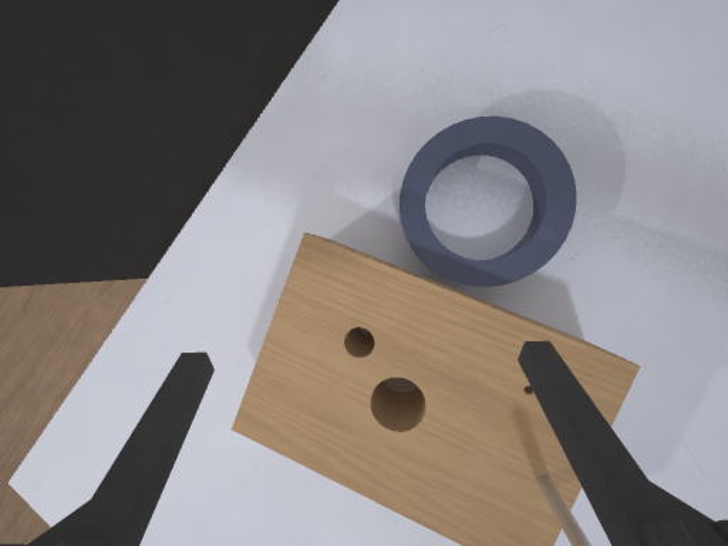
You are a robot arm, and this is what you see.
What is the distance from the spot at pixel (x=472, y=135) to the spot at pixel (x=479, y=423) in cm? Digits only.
17.7
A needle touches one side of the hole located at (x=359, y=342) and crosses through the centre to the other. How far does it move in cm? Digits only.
1.8
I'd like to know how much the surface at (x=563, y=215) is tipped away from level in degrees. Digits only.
0
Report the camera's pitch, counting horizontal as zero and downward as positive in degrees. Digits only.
81
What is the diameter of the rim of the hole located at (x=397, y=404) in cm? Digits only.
3.3
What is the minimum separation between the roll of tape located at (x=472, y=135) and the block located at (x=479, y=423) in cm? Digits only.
0.5
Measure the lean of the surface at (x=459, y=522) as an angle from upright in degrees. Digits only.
90
